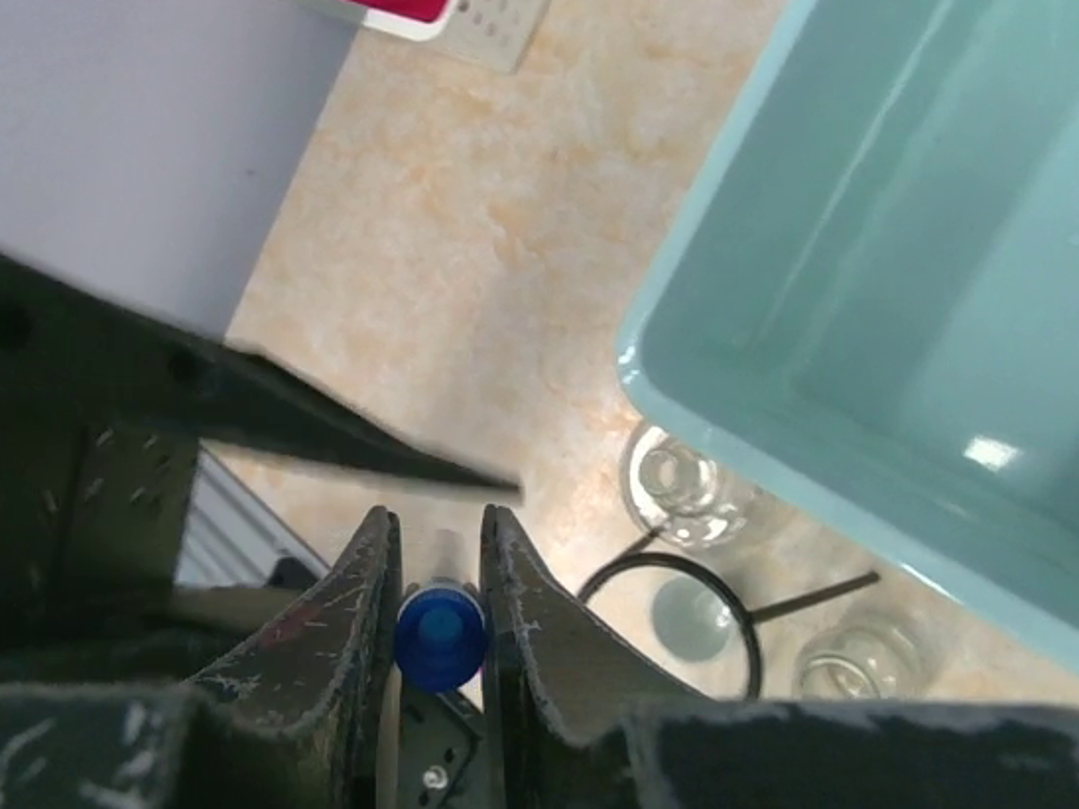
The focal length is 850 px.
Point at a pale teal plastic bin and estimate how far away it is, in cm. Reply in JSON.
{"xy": [965, 329], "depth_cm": 38.7}
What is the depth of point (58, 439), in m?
0.147
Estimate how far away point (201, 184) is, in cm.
66.7
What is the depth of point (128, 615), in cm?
16.0
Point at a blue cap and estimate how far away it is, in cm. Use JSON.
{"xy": [438, 626], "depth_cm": 10.9}
